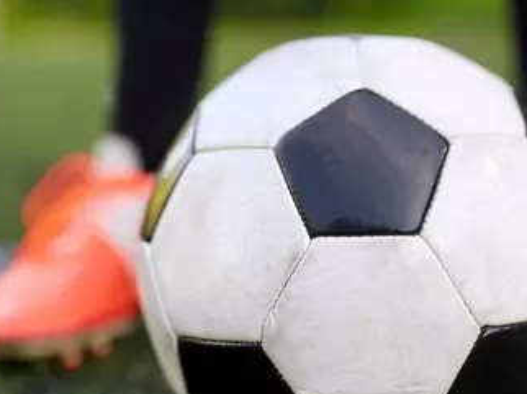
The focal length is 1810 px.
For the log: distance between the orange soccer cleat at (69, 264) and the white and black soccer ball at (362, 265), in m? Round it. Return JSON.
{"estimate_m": 0.36}
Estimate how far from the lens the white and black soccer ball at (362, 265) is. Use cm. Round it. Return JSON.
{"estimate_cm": 81}
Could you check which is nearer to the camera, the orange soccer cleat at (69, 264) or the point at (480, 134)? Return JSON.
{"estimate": "point at (480, 134)"}
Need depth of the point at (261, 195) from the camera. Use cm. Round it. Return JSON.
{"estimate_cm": 84}
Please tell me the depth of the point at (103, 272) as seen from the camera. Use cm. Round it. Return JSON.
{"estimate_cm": 113}
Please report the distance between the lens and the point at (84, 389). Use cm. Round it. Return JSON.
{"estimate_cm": 105}
